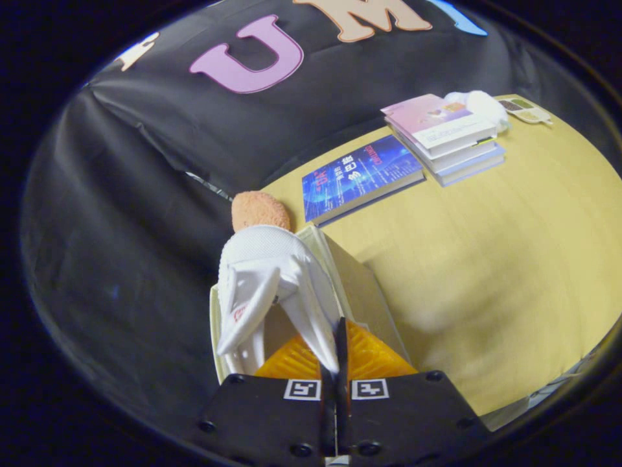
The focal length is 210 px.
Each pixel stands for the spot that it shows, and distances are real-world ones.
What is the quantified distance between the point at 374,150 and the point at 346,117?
0.278 metres

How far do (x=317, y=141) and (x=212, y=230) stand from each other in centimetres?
52.0

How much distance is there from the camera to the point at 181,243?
605 mm

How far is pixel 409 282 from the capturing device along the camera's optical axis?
0.295 meters

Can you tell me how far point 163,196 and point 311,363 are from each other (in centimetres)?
74.4

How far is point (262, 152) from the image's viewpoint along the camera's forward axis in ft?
2.290

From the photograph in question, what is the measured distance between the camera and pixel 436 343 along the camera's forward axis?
222 millimetres

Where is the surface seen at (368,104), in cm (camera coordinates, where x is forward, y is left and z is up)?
(56.2, -17.4, 49.6)

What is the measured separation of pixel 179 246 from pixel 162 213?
0.468 ft

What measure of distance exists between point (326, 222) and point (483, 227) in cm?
30.6

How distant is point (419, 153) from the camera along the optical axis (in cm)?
34.6

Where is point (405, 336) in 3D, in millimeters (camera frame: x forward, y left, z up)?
(253, -133, -172)

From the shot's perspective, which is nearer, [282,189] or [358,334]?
[358,334]

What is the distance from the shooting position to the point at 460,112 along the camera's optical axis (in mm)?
289

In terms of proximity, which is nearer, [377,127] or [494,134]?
[494,134]

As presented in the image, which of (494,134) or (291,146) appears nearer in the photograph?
(494,134)

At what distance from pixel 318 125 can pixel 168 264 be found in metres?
0.690

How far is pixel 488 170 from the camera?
29.3cm

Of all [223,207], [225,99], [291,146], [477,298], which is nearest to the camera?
[477,298]

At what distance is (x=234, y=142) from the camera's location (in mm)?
649

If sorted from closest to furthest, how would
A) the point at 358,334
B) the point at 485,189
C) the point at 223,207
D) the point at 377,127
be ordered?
the point at 358,334
the point at 485,189
the point at 377,127
the point at 223,207

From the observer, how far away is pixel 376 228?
378mm

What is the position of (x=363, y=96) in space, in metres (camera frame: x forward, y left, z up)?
(0.536, -0.151, 0.512)
